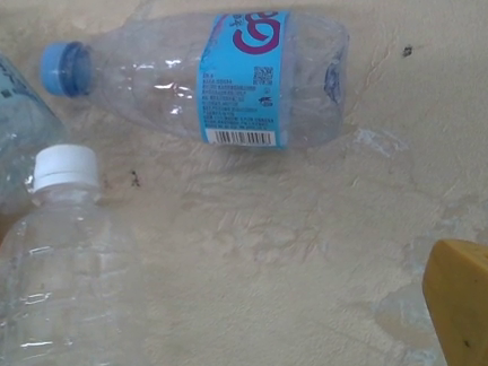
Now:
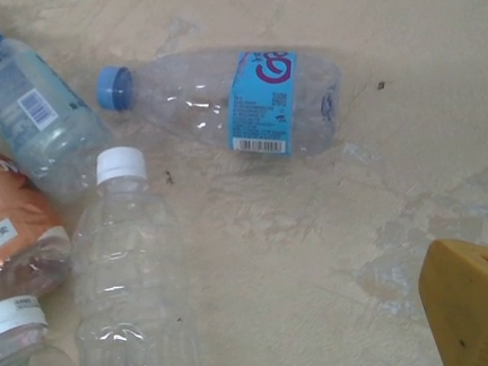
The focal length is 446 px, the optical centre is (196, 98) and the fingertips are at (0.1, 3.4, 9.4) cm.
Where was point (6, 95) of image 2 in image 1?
out of view
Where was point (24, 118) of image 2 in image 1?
out of view
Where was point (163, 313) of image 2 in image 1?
out of view
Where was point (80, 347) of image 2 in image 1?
out of view
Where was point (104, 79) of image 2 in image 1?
[49, 58]
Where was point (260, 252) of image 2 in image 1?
[246, 277]
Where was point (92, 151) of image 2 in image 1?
[34, 150]
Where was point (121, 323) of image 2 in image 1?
out of view
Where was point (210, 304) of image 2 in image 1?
[181, 346]
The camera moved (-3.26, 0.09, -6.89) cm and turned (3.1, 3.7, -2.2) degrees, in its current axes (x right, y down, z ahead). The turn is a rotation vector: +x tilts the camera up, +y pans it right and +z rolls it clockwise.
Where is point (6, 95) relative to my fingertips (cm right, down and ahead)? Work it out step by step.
Match in image 1: out of view, so can't triangulate
Depth ≈ 30.2 cm
Right of the camera = (x - centre x) × depth / focal length = (6 - 196) × 30.2 / 446 = -12.9 cm
Down from the camera = (y - centre y) × depth / focal length = (95 - 98) × 30.2 / 446 = -0.2 cm
Offset = (right, down, depth) - fingertips = (-12.9, -0.2, 30.2) - (0.1, 3.4, 9.4) = (-13.0, -3.6, 20.8) cm
Between the fingers? no
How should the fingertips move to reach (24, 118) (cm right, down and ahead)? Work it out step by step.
Match in image 1: out of view, so can't triangulate
Depth ≈ 28.9 cm
Right of the camera = (x - centre x) × depth / focal length = (24 - 196) × 28.9 / 446 = -11.1 cm
Down from the camera = (y - centre y) × depth / focal length = (118 - 98) × 28.9 / 446 = 1.3 cm
Offset = (right, down, depth) - fingertips = (-11.1, 1.3, 28.9) - (0.1, 3.4, 9.4) = (-11.2, -2.1, 19.5) cm
Between the fingers? no
